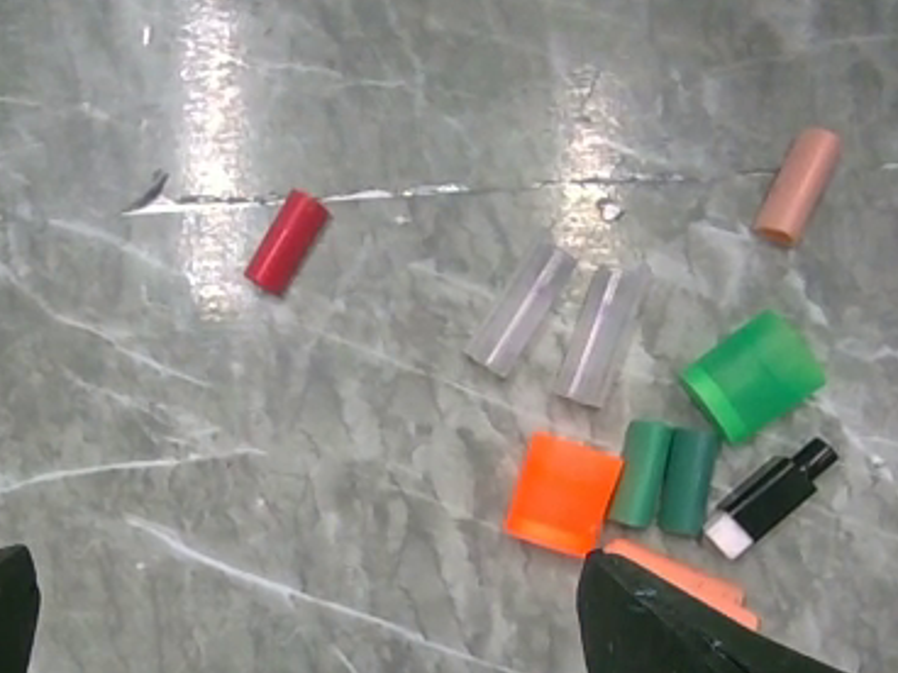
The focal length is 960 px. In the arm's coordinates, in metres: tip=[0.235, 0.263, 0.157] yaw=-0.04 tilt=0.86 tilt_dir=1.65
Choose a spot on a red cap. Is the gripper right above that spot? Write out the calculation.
Red cap: at (303, 215)
Where the gripper would land: (384, 504)
Offset right in the picture: about -0.023 m
Offset up in the picture: about 0.086 m
Picture right, in the arm's axes = (cos(yaw), sin(yaw)) = (cos(-0.04), sin(-0.04)) = (0.999, -0.040)
Picture up, in the arm's axes = (-sin(yaw), cos(yaw)) = (0.040, 0.999)
Move = offset right * picture right + offset up * picture up = -0.023 * (0.999, -0.040) + 0.086 * (0.040, 0.999) = (-0.020, 0.087) m
Target = tip + move = (0.235, 0.263) + (-0.020, 0.087) = (0.215, 0.350) m
Length of the move = sqrt((-0.020)^2 + 0.087^2) = 0.089 m
Lined up (within 0.02 m)? 0.089 >= 0.02, so no
